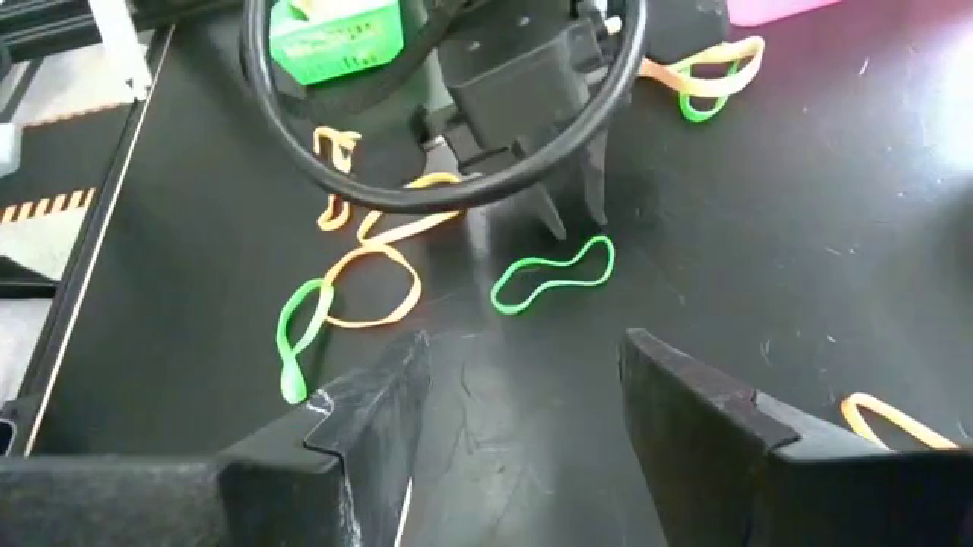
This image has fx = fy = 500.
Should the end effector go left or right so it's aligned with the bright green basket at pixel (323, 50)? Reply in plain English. Relative to my fingers, the bright green basket is on my left.
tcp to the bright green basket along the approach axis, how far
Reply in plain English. The gripper's remaining advance to be level with the bright green basket is 12.2 inches.
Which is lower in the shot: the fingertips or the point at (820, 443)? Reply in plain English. In the shot, the point at (820, 443) appears lower than the fingertips.
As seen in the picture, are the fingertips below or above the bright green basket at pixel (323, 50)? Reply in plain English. The fingertips appear below the bright green basket at pixel (323, 50) in the picture.
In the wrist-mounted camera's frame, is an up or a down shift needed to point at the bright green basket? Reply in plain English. In the gripper's camera frame, the direction toward the bright green basket is up.
